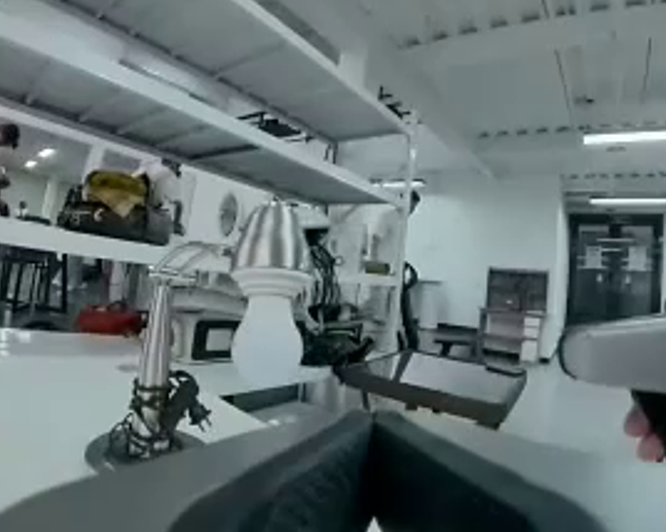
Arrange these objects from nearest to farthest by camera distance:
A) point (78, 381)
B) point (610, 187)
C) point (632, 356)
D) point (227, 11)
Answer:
point (632, 356)
point (78, 381)
point (227, 11)
point (610, 187)

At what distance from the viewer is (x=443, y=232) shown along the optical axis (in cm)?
486.2

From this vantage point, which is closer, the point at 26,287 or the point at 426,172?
the point at 26,287

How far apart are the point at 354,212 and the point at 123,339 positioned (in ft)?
4.59

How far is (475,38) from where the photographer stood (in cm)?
226.8

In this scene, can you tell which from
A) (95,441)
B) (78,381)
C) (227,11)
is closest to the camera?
(95,441)

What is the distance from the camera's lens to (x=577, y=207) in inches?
191.78

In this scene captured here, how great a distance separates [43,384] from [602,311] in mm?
6128

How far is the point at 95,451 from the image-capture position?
0.37 meters

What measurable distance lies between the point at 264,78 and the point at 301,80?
0.596 ft

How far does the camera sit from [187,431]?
526 mm

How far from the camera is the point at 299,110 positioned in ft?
6.08

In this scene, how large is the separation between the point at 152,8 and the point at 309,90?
755mm

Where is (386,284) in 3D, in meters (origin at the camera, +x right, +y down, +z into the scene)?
(0.267, 0.097, 1.866)

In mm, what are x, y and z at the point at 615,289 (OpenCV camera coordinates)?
(4121, 449, 4657)

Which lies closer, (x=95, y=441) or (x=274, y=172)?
(x=95, y=441)

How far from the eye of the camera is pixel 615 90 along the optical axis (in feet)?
8.21

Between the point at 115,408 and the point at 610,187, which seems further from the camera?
the point at 610,187

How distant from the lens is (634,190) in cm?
427.0

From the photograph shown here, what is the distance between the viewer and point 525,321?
14.855ft

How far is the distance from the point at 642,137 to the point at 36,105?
405.3cm

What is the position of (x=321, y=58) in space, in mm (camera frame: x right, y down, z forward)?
(-54, -803, 1313)

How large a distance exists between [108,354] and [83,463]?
862 mm
